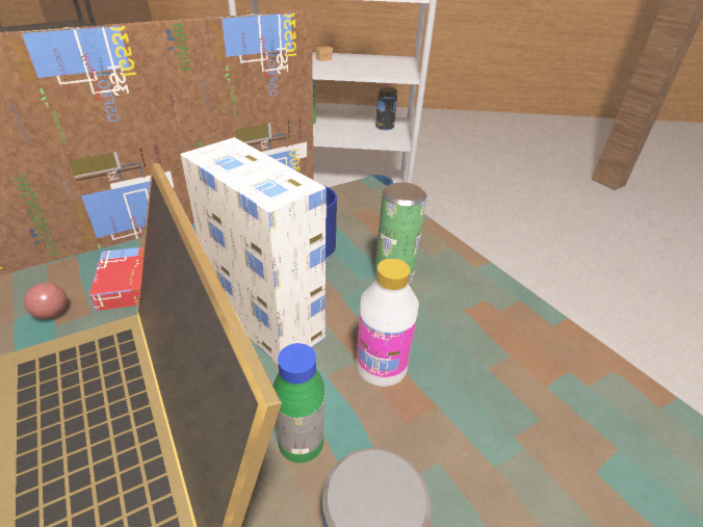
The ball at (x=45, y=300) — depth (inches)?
20.1 inches

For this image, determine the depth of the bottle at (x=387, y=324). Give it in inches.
16.7 inches

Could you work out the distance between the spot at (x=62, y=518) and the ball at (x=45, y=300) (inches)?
10.0 inches

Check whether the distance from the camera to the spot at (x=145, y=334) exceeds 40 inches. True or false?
false

